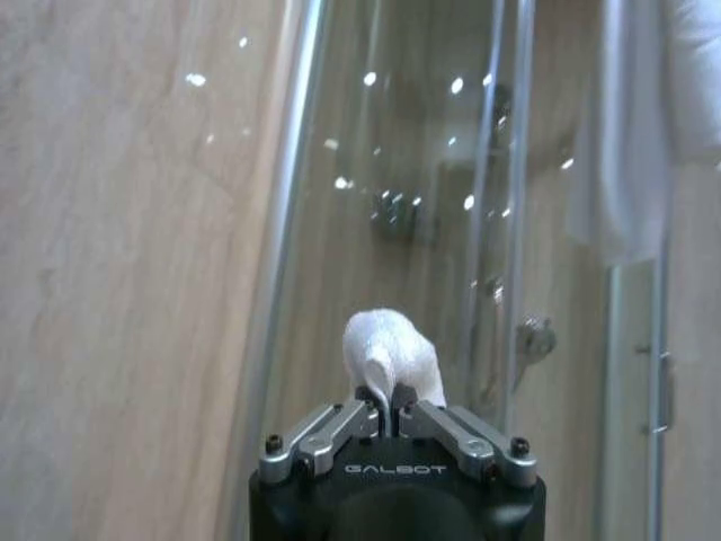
Q: What's the straight distance from point (534, 419) over to point (158, 490), in m?
A: 1.135
Q: depth from camera for point (90, 112)
[m]
A: 0.390
Q: Point (534, 419) closer than 0.7 m to the lens?
A: no
Q: What's the distance to point (113, 234) from the camera position, in m?
A: 0.422
Q: Between point (158, 490) and point (381, 420), which is at greater depth?
A: point (158, 490)
Q: checking depth order, point (112, 326) or point (195, 464) nearer the camera?
A: point (112, 326)
